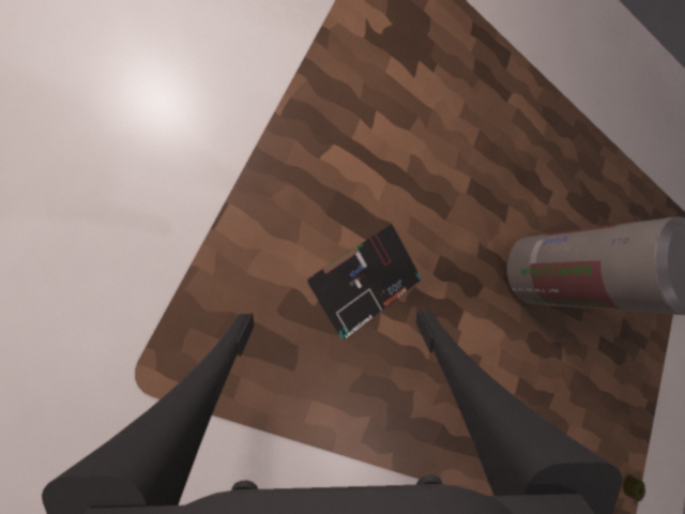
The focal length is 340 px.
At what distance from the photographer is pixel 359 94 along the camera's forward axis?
0.27 metres

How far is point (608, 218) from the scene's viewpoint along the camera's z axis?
15.46 inches

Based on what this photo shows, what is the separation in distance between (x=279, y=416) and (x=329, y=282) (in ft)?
0.32

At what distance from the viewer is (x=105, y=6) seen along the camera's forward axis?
8.25 inches

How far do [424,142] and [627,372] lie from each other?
1.174ft

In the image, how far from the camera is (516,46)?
35.2 cm

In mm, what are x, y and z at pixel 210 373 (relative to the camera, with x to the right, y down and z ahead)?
(-43, 38, 112)

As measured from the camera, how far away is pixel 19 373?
184 millimetres

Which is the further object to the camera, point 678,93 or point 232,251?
point 678,93

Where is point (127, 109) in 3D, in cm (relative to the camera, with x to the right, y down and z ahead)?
(-13.3, -9.2, 21.1)

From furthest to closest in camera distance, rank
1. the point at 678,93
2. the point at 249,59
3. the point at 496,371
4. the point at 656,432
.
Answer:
the point at 678,93 > the point at 656,432 > the point at 496,371 > the point at 249,59

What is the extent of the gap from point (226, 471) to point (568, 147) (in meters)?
0.44

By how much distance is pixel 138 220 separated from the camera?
0.21 m

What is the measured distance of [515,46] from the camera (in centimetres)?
35.1

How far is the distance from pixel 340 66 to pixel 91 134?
0.18m

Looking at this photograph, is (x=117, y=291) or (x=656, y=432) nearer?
(x=117, y=291)

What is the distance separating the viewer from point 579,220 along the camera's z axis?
372 millimetres
